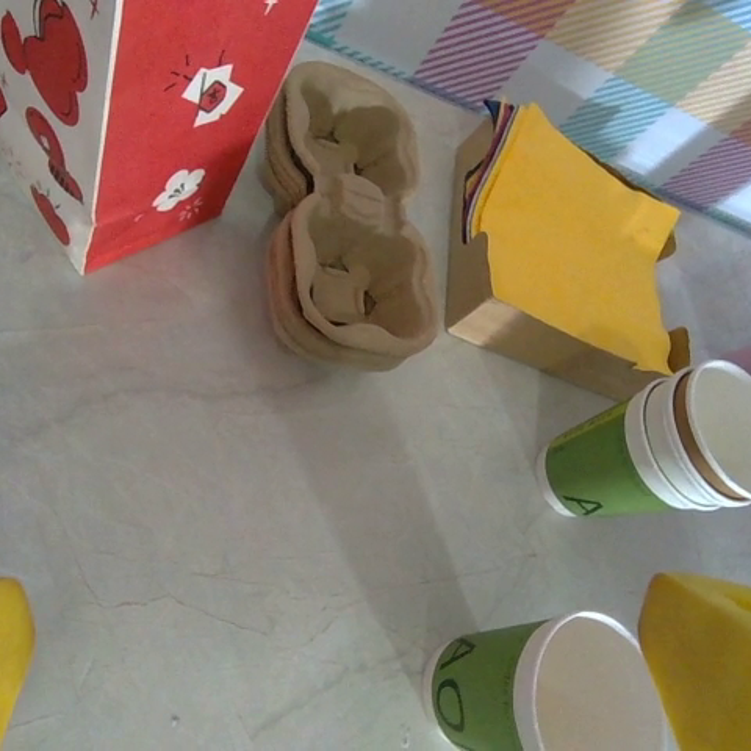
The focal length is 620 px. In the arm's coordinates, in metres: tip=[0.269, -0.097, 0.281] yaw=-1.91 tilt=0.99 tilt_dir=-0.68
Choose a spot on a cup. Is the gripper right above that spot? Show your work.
Cup: pixel (562, 681)
Spot straight below the gripper: (93, 654)
Error right in the picture ≈ 0.207 m
Error up in the picture ≈ -0.014 m
Picture right, in the arm's axes = (cos(yaw), sin(yaw)) = (cos(-1.91), sin(-1.91)) = (-0.333, -0.943)
Picture up, in the arm's axes = (-sin(yaw), cos(yaw)) = (0.943, -0.333)
Move = error right · picture right + error up · picture up = 0.207 · (-0.333, -0.943) + (-0.014) · (0.943, -0.333) = (-0.082, -0.191) m
New position = tip + move = (0.269, -0.097) + (-0.082, -0.191) = (0.187, -0.288) m
Distance to move = √((-0.082)² + (-0.191)²) = 0.208 m
Lined up (within 0.02 m)? 0.208 ≥ 0.02, so no
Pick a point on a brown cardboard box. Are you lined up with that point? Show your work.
Brown cardboard box: pixel (482, 319)
Spot straight below the gripper: (93, 654)
Error right in the picture ≈ 0.239 m
Error up in the picture ≈ 0.232 m
Picture right, in the arm's axes = (cos(yaw), sin(yaw)) = (cos(-1.91), sin(-1.91)) = (-0.333, -0.943)
Picture up, in the arm's axes = (-sin(yaw), cos(yaw)) = (0.943, -0.333)
Move = error right · picture right + error up · picture up = 0.239 · (-0.333, -0.943) + 0.232 · (0.943, -0.333) = (0.139, -0.303) m
New position = tip + move = (0.269, -0.097) + (0.139, -0.303) = (0.408, -0.400) m
Distance to move = √(0.139² + (-0.303)²) = 0.333 m
Lined up (within 0.02 m)? 0.333 ≥ 0.02, so no
